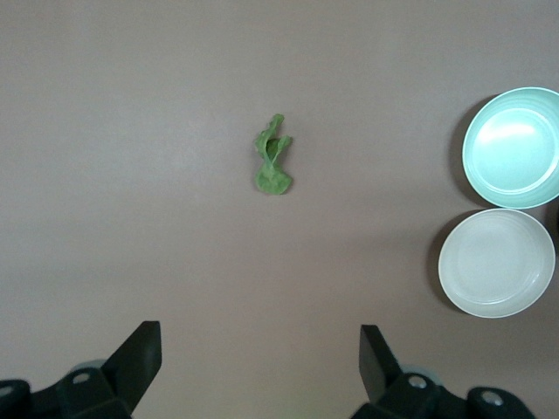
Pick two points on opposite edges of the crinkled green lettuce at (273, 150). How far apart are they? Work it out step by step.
Actual size: about 13.3 cm
Edge pixels: (273, 116), (273, 194)
Apparent size = 194 - 116 = 78 px
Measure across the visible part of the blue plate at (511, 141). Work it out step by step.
Actual size: about 19.2 cm
Edge pixels: (510, 91), (510, 208)
Apparent size = 208 - 91 = 117 px
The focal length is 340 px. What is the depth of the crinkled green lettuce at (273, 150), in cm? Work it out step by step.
Distance from the camera = focal length * actual size / apparent size = 340 * 13.3 / 78 = 58.0 cm
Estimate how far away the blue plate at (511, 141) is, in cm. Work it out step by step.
Distance from the camera = focal length * actual size / apparent size = 340 * 19.2 / 117 = 55.8 cm
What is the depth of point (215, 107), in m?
0.59
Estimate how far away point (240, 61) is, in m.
0.57
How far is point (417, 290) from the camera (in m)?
0.62
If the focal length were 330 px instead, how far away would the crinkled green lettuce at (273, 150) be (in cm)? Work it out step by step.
Distance from the camera = focal length * actual size / apparent size = 330 * 13.3 / 78 = 56.3 cm
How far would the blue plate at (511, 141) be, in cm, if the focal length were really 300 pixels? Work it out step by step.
Distance from the camera = focal length * actual size / apparent size = 300 * 19.2 / 117 = 49.2 cm
